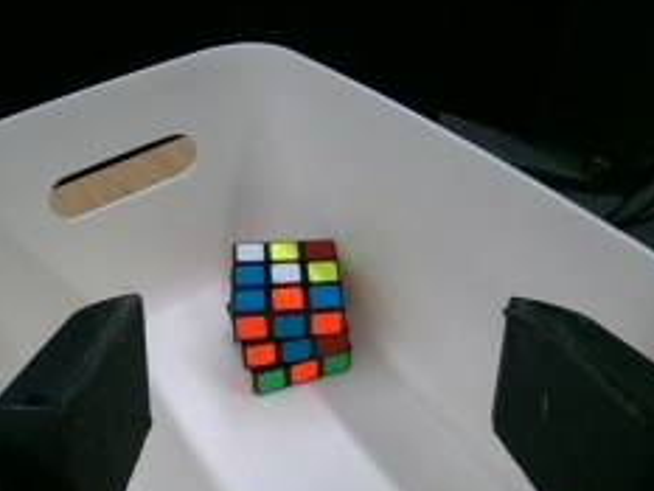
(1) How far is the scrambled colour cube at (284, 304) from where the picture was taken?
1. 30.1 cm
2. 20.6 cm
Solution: 1.
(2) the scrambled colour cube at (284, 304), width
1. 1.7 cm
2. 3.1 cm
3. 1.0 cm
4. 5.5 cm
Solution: 4.
